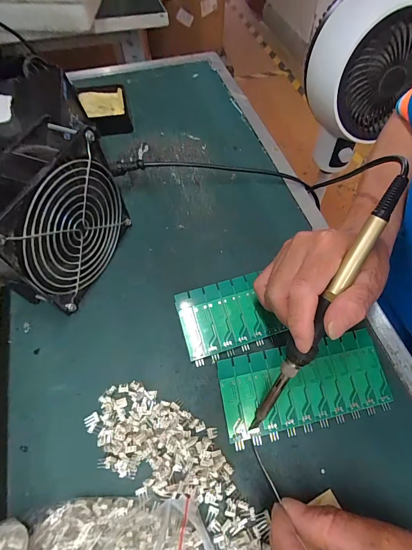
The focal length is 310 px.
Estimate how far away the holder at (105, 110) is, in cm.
41.9
